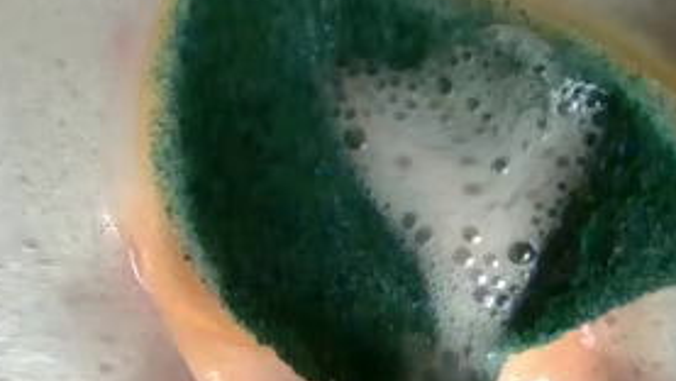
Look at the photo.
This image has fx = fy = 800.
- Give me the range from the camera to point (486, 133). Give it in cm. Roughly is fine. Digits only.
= 9
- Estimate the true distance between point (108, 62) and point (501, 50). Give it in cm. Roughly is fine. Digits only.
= 5
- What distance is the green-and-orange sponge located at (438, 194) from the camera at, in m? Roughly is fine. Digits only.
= 0.09
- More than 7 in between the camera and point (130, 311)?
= no
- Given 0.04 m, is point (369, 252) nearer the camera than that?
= no
